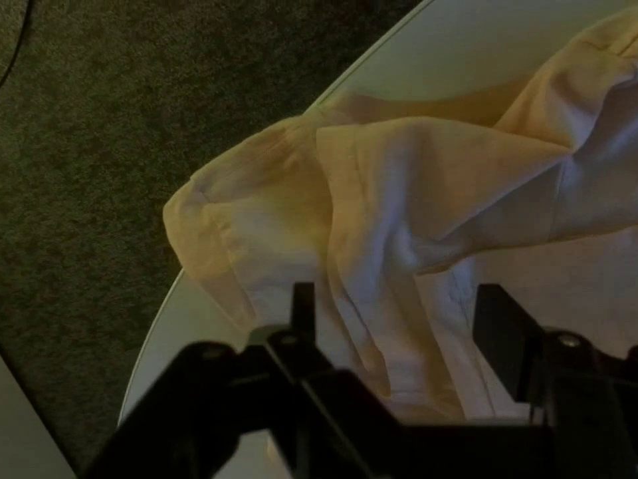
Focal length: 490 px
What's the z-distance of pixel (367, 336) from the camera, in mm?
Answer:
Its depth is about 269 millimeters.
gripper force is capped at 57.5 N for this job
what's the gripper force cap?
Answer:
57.5 N
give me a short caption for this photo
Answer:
gripper above a crumpled pale garment
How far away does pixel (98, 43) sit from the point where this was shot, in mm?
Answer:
Approximately 1036 millimeters.
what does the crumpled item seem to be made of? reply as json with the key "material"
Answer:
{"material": "fabric"}
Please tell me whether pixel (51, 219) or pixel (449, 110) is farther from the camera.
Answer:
Farther: pixel (51, 219)
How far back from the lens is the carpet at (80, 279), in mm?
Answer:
About 1320 millimeters from the camera.
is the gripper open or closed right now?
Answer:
open
